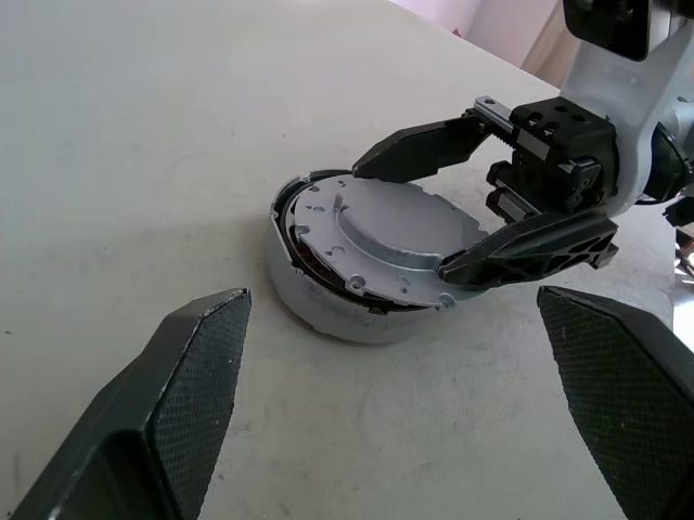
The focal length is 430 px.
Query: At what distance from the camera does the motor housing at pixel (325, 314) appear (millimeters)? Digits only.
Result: 171
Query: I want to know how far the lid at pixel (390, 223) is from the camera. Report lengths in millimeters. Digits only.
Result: 188
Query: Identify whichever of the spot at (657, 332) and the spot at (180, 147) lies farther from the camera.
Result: spot at (180, 147)
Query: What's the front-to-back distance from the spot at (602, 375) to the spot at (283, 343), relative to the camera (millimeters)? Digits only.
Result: 96
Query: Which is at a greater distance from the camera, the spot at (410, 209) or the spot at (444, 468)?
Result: spot at (410, 209)
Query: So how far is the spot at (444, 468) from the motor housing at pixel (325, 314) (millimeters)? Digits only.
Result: 71
